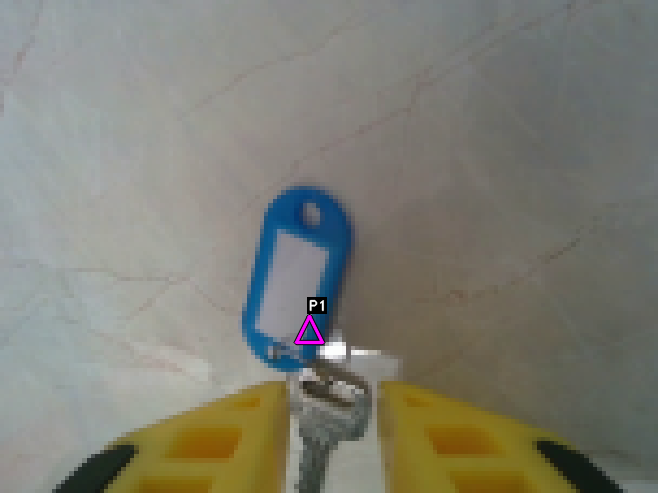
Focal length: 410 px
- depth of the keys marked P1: 0.101 m
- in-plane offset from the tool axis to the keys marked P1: Left 0.005 m, up 0.010 m
